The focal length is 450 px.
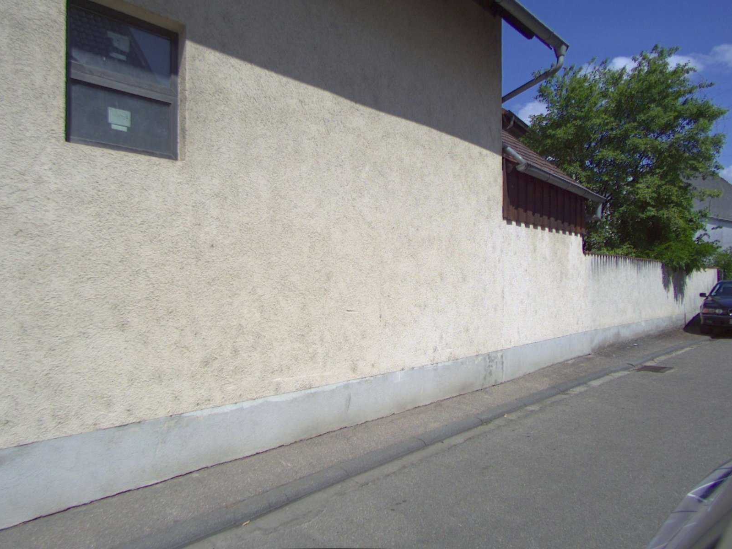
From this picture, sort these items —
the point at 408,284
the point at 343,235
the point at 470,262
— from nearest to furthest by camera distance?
the point at 343,235, the point at 408,284, the point at 470,262

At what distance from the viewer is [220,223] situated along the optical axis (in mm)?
3559

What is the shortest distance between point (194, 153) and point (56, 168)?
3.03 ft

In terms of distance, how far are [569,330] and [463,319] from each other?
344cm

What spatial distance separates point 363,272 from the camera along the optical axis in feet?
15.2

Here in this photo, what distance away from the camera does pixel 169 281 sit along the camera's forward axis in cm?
326

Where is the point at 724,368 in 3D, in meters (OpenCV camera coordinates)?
(5.73, 1.46, 7.69)

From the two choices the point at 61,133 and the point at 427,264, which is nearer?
the point at 61,133

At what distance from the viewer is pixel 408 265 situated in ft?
16.9

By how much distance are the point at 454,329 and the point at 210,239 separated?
3.34 metres

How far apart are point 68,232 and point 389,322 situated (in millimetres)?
3102

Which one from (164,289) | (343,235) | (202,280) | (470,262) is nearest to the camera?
(164,289)

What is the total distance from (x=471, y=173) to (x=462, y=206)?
1.63ft

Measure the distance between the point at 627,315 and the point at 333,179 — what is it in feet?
28.6

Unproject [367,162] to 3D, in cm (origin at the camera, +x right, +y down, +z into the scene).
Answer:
(1, -111, 468)

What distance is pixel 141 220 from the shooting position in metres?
3.11

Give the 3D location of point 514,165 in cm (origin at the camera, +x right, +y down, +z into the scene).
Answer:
(213, -151, 665)

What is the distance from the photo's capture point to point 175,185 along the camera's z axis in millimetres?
3300

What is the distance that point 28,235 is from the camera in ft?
8.70

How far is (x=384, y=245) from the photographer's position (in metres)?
4.88

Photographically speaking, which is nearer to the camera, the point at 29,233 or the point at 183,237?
the point at 29,233

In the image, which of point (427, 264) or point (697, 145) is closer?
point (427, 264)

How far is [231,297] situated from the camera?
360cm
